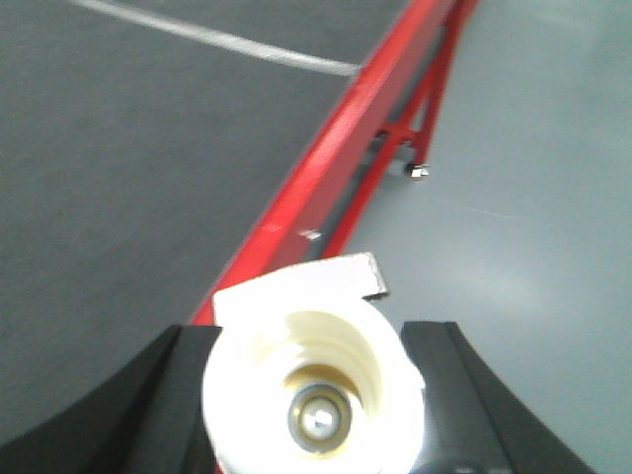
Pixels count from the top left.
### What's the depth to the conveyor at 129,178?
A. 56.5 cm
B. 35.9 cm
A

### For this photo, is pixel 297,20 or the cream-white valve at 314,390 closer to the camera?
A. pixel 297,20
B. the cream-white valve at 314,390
B

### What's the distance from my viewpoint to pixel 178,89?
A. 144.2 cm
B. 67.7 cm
B

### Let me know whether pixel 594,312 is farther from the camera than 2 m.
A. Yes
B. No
B

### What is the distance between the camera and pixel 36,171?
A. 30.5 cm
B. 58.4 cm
B

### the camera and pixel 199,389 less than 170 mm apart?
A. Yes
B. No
A

